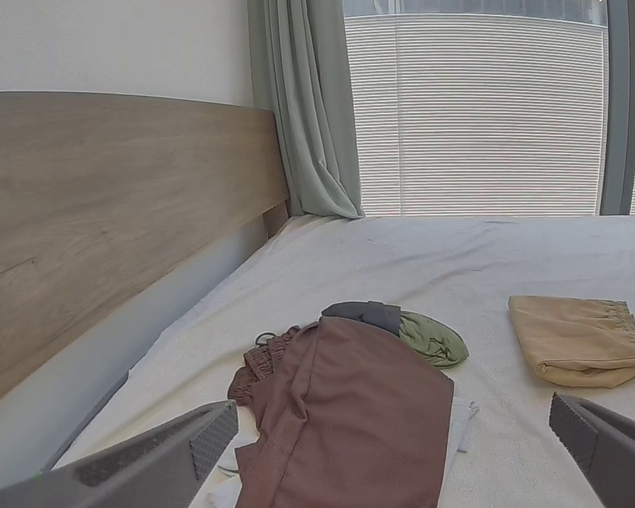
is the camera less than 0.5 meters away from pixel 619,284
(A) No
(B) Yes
(A)
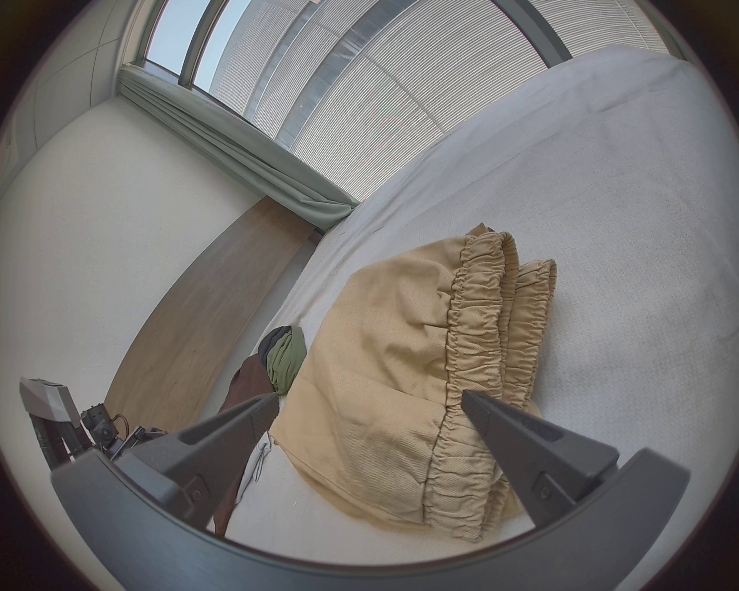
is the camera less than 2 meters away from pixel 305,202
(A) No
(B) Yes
(B)
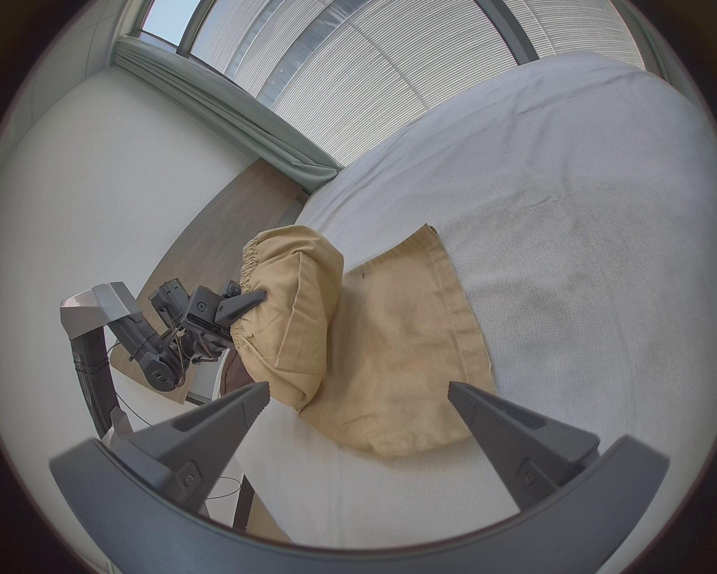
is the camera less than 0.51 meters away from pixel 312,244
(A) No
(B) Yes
(B)
